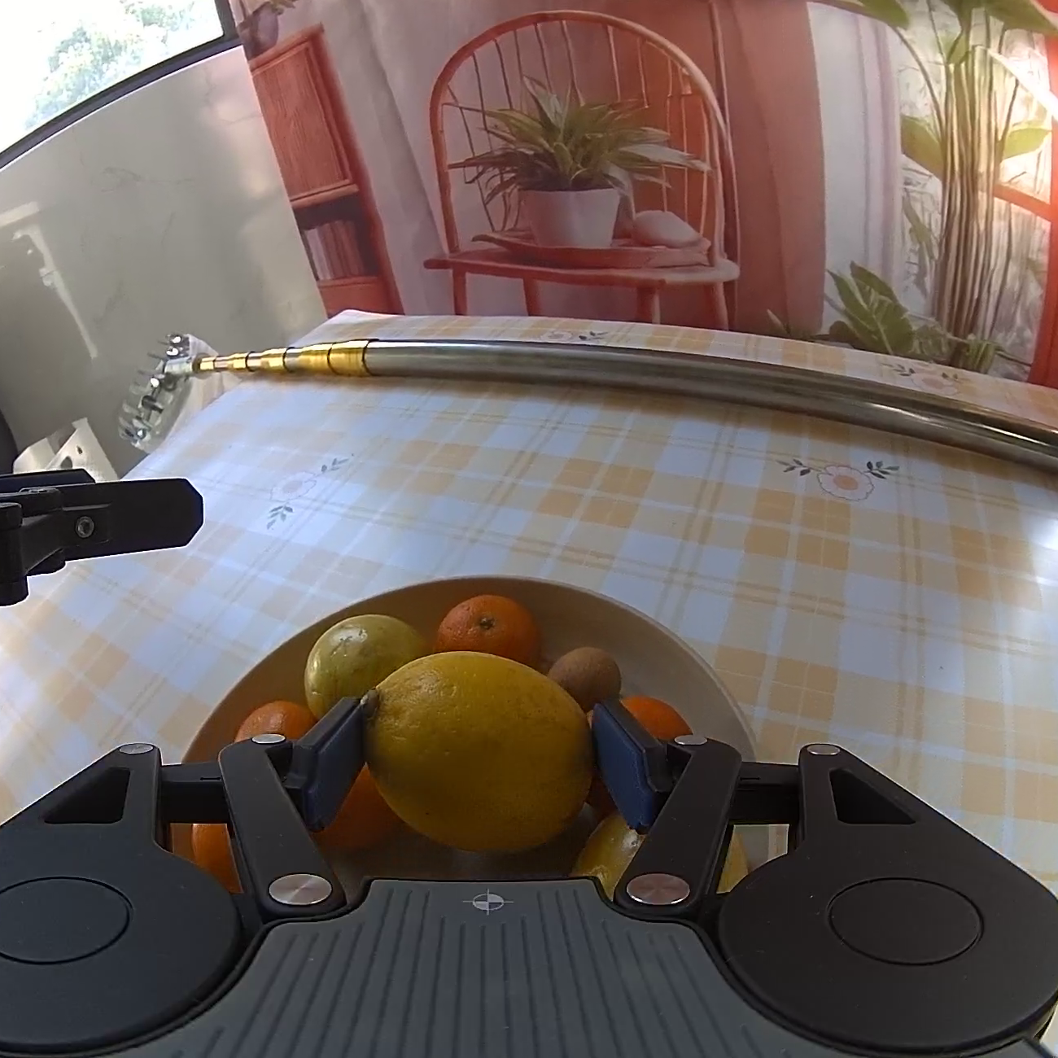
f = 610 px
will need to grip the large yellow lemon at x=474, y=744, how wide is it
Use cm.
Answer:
roughly 4.7 cm
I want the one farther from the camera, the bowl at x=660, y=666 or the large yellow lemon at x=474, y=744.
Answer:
the bowl
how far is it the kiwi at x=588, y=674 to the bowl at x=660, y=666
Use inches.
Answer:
roughly 1.0 in
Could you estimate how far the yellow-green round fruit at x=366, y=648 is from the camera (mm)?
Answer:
roughly 194 mm
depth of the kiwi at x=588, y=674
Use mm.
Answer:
roughly 193 mm
